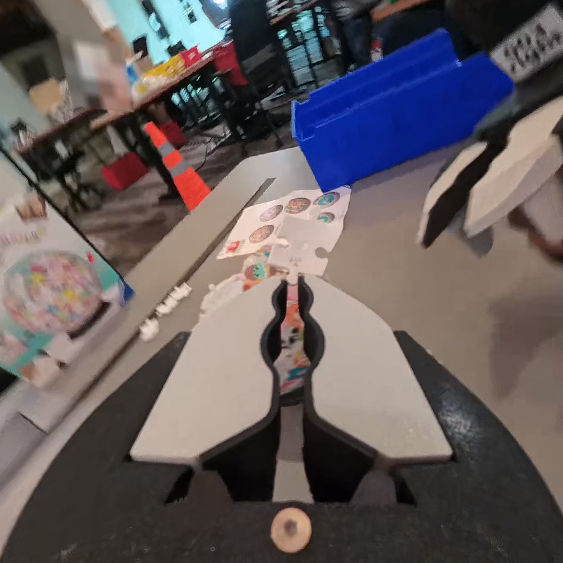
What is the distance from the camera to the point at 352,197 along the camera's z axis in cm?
49.8

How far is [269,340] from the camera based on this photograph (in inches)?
3.71

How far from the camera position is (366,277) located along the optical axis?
1.184ft

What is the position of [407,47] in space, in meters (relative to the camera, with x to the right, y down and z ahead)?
(0.218, -0.398, 0.579)

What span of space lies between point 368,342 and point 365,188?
456 mm

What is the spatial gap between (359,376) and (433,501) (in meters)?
0.03

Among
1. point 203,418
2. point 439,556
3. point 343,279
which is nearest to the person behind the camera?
point 439,556

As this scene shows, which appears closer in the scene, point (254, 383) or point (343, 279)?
point (254, 383)

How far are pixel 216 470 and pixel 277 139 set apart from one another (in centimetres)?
318.3

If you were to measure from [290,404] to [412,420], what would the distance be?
0.748 feet

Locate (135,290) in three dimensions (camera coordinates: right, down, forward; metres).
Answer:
(-0.246, 0.017, 0.567)

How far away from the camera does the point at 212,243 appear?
0.58m

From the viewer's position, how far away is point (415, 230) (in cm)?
38.6

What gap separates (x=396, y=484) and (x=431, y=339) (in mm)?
242

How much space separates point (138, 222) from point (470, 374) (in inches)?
124.56

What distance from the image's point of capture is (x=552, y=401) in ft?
0.67

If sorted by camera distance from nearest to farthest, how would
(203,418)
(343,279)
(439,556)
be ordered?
1. (439,556)
2. (203,418)
3. (343,279)

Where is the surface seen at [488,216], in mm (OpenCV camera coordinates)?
(101, -31, 156)

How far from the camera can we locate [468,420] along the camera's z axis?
66 mm

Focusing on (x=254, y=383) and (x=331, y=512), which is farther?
(x=254, y=383)

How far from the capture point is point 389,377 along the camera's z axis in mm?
77

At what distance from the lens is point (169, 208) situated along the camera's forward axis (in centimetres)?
295.0
